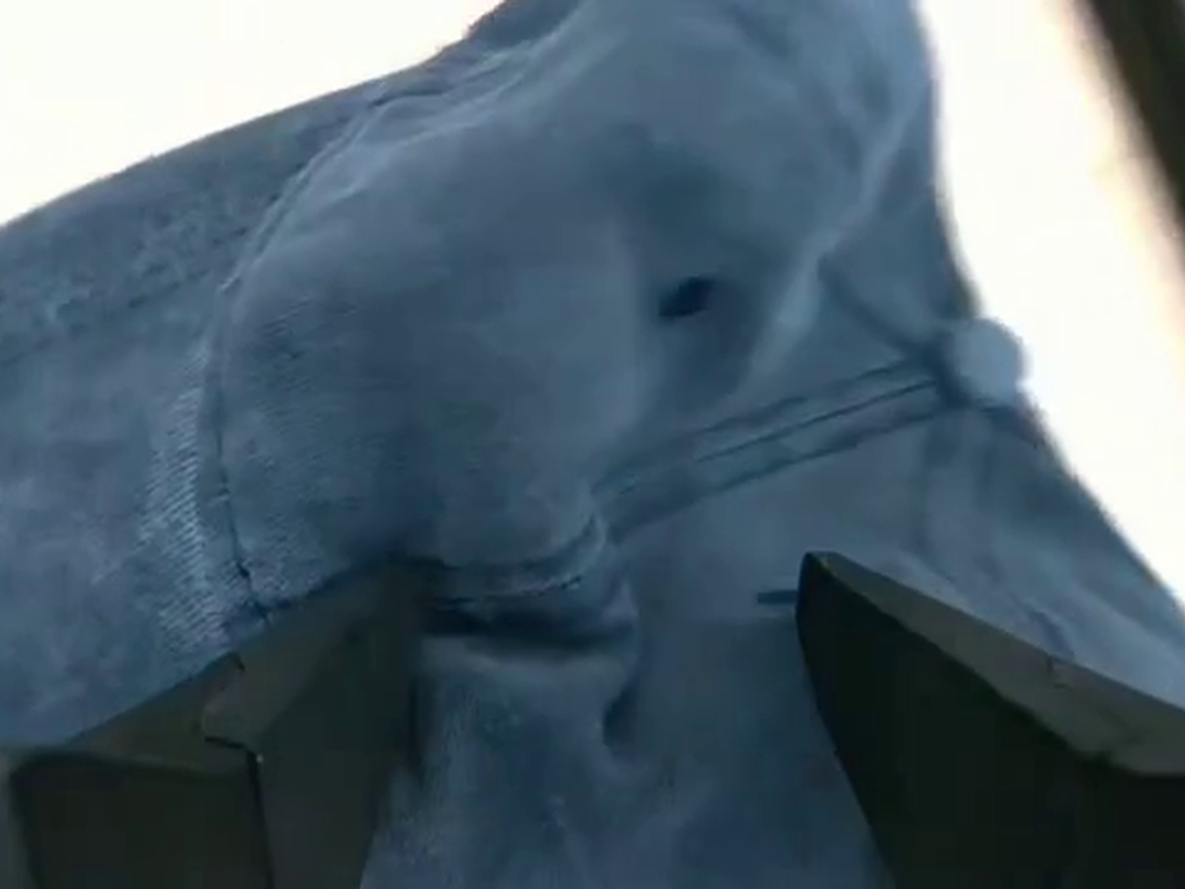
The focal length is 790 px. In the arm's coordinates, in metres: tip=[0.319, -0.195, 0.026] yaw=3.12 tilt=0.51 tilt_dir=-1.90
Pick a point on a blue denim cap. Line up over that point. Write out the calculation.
Blue denim cap: pixel (524, 322)
Going straight down, the gripper lands at: (601, 588)
Offset right in the image ≈ -0.013 m
Offset up in the image ≈ 0.035 m
Image right, in the arm's axes = (cos(yaw), sin(yaw)) = (cos(3.12), sin(3.12)) = (-1.000, 0.022)
Image up, in the arm's axes = (-sin(yaw), cos(yaw)) = (-0.022, -1.000)
Move = offset right × image right + offset up × image up = -0.013 × (-1.000, 0.022) + 0.035 × (-0.022, -1.000) = (0.012, -0.035) m
Goal = tip + move = (0.319, -0.195) + (0.012, -0.035) = (0.331, -0.230) m
Length of the move = √(0.012² + (-0.035)²) = 0.037 m
Lined up to begin with (within 0.02 m)? 0.037 ≥ 0.02, so no
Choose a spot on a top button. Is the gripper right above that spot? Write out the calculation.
Top button: pixel (983, 356)
Going straight down, the gripper lands at: (601, 588)
Offset right in the image ≈ 0.068 m
Offset up in the image ≈ 0.037 m
Image right, in the arm's axes = (cos(yaw), sin(yaw)) = (cos(3.12), sin(3.12)) = (-1.000, 0.022)
Image up, in the arm's axes = (-sin(yaw), cos(yaw)) = (-0.022, -1.000)
Move = offset right × image right + offset up × image up = 0.068 × (-1.000, 0.022) + 0.037 × (-0.022, -1.000) = (-0.069, -0.036) m
Goal = tip + move = (0.319, -0.195) + (-0.069, -0.036) = (0.250, -0.231) m
Length of the move = √((-0.069)² + (-0.036)²) = 0.078 m
Lined up (within 0.02 m)? 0.078 ≥ 0.02, so no
